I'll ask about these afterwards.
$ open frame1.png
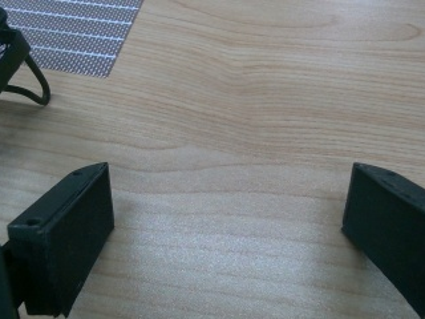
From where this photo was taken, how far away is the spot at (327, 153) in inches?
4.6 inches
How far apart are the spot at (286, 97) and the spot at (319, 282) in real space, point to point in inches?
3.0 inches
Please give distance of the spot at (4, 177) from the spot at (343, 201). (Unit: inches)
5.0 inches
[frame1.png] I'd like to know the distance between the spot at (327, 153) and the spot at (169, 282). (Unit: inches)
3.0 inches
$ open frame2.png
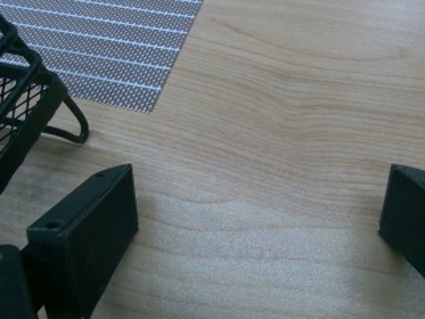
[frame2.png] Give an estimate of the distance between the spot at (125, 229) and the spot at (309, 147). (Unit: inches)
2.9 inches
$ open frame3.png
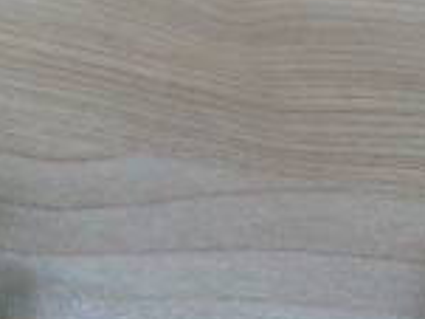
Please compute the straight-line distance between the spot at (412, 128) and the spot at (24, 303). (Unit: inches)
3.1 inches
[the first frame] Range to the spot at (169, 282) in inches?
3.6 inches
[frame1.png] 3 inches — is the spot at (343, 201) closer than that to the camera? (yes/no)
no
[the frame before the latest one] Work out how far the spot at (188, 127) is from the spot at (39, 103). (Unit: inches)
2.1 inches
